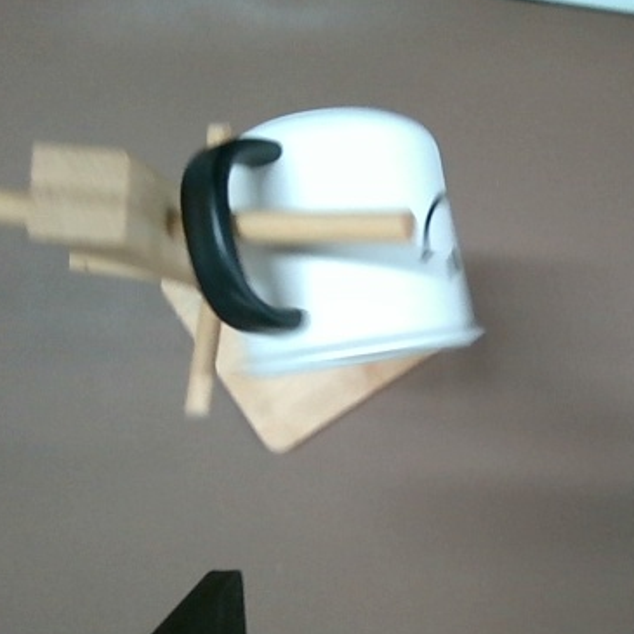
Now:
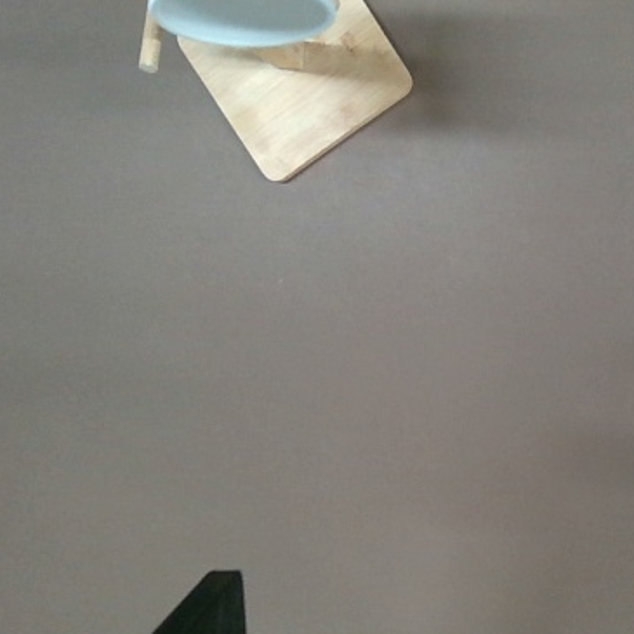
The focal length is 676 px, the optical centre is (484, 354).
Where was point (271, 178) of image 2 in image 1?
[273, 447]
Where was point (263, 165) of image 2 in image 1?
[265, 431]
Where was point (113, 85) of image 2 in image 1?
[72, 333]
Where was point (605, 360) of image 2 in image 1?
out of view
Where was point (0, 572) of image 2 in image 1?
out of view
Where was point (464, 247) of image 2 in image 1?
[508, 521]
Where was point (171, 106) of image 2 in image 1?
[146, 359]
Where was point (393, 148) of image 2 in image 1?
[424, 408]
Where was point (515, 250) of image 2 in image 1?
[567, 523]
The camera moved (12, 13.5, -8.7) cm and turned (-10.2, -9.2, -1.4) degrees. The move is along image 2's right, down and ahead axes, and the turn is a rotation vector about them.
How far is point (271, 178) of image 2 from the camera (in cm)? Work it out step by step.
In image 1: (273, 447)
Lens distortion: small
With the camera's turn undone = (273, 447) rotated by (10.2, 9.2, 1.4) degrees = (388, 321)
Shift in y = 321 − 178 = 143 px
Pixels from centre = 321 − 354 = -33 px
Depth = (focal length × move down − pixels from centre × move ahead) ÷ shift = (676 × 13.5 − (-33) × (-8.7)) ÷ 143 = (9126 − 287.1) ÷ 143 = 8838.9 ÷ 143 = 61.8 cm
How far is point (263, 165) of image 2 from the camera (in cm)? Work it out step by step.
In image 1: (265, 431)
Lens distortion: small
With the camera's turn undone = (265, 431) rotated by (10.2, 9.2, 1.4) degrees = (380, 306)
Shift in y = 306 − 165 = 141 px
Pixels from centre = 306 − 354 = -48 px
Depth = (focal length × move down − pixels from centre × move ahead) ÷ shift = (676 × 13.5 − (-48) × (-8.7)) ÷ 141 = (9126 − 417.6) ÷ 141 = 8708.4 ÷ 141 = 61.8 cm
